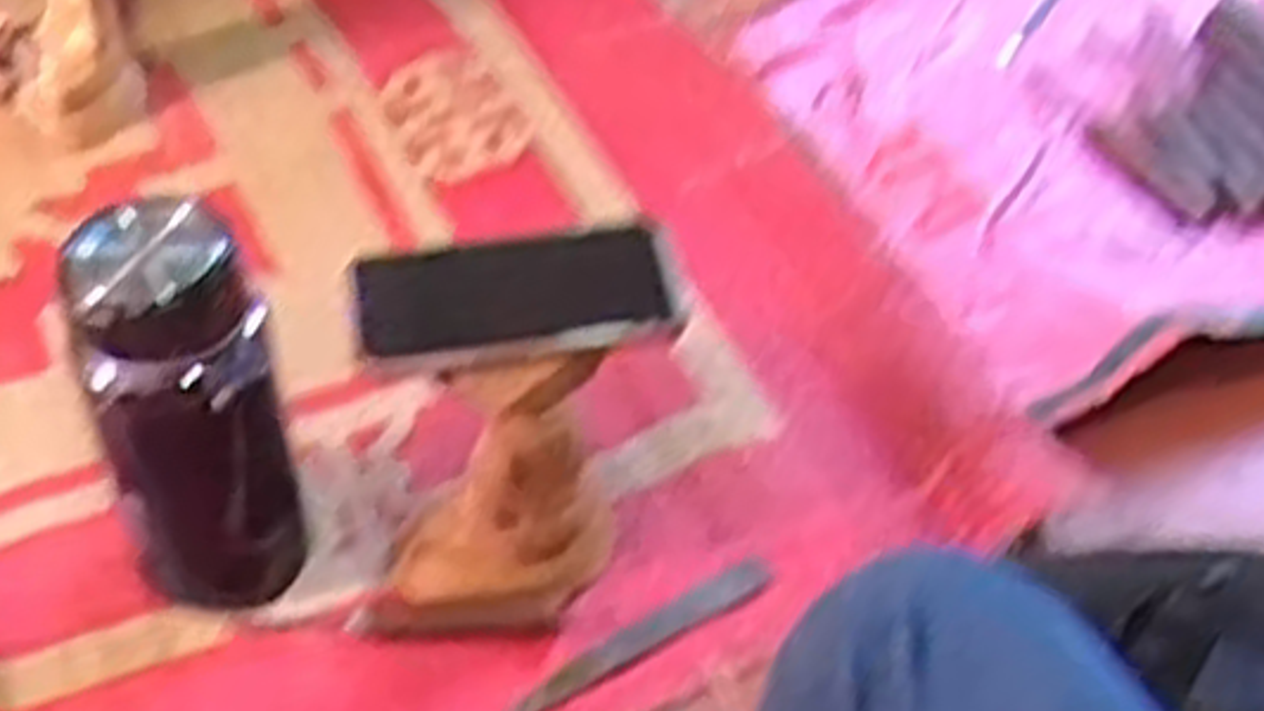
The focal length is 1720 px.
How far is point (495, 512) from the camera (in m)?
0.808
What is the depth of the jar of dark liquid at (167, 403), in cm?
84.5
